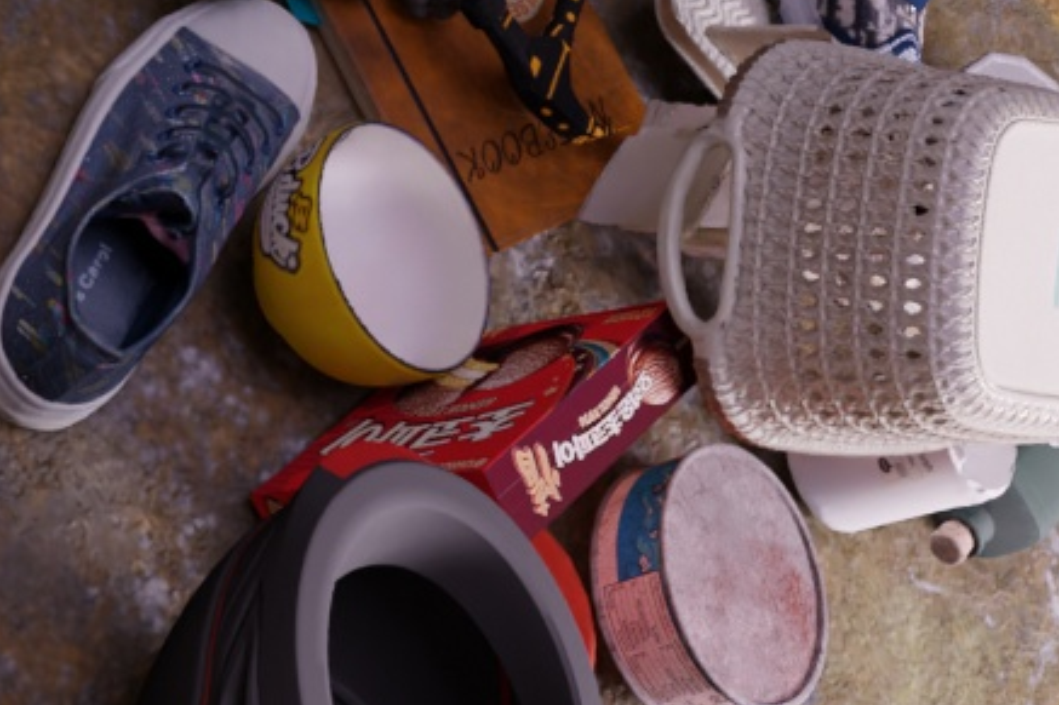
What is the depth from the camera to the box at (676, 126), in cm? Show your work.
Edge pixels: (770, 23), (647, 233)
Real size across the line of sight ≈ 11.9 cm
Apparent size = √((770 - 647)² + (233 - 23)²) = 243 px
Focal length ≈ 2220 px
Distance = focal length × real size / apparent size = 2220 × 11.9 / 243 = 108.7 cm
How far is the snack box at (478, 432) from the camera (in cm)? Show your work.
Edge pixels: (254, 513), (666, 312)
Real size across the line of sight ≈ 19.7 cm
Apparent size = √((666 - 254)² + (513 - 312)²) = 458 px
Distance = focal length × real size / apparent size = 2220 × 19.7 / 458 = 95.5 cm
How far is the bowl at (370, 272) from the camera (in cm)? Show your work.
Edge pixels: (370, 123), (370, 388)
Real size across the line of sight ≈ 11.8 cm
Apparent size = 388 - 123 = 265 px
Distance = focal length × real size / apparent size = 2220 × 11.8 / 265 = 98.9 cm
